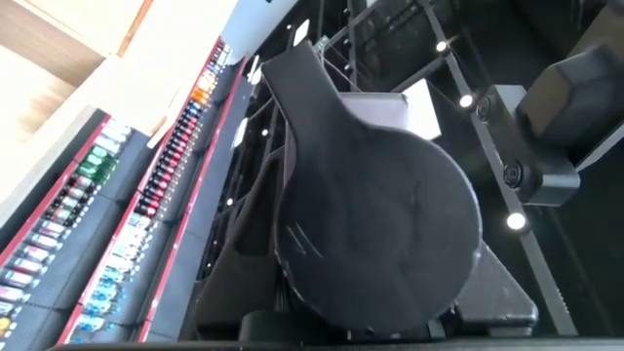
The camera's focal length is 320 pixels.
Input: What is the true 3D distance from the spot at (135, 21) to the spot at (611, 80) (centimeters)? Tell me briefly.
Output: 83.7 centimetres or so.
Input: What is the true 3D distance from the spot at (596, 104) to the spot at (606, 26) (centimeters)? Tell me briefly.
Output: 5.0 centimetres or so.
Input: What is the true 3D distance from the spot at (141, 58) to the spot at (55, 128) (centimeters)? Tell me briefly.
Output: 34.5 centimetres or so.
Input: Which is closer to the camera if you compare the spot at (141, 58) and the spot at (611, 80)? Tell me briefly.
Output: The spot at (611, 80) sits closer.
